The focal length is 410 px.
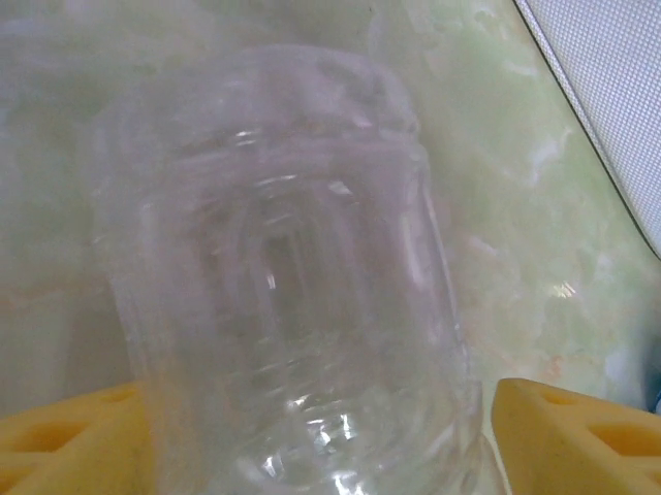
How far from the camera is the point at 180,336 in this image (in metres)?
0.10

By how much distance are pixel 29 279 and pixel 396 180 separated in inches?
4.06

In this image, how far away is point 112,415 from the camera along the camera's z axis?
7.4 centimetres

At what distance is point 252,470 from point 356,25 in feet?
0.46

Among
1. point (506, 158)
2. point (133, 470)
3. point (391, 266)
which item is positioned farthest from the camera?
point (506, 158)

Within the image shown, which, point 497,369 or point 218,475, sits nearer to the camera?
point 218,475

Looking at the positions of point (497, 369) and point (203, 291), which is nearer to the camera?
point (203, 291)

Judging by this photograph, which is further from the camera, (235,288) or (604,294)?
(604,294)

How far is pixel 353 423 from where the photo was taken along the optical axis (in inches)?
4.65

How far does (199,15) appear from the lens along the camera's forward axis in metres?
0.11

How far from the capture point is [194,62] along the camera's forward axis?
0.360 feet

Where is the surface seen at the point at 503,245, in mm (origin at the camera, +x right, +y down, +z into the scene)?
(65, 0, 153)

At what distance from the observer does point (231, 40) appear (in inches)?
4.51

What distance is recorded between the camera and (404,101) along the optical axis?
0.14m

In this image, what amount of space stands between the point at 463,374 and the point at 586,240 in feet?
0.29

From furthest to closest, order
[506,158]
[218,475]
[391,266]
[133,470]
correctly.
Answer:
[506,158]
[391,266]
[218,475]
[133,470]

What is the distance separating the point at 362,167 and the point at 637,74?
0.12 metres

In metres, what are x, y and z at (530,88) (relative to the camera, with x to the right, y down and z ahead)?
(0.084, -0.067, 0.169)

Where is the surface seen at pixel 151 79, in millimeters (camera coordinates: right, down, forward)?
(-46, -43, 104)

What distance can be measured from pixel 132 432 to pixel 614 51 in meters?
0.20

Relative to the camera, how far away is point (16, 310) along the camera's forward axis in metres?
0.09

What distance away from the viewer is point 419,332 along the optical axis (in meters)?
0.13

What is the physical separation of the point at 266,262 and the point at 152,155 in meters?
0.04
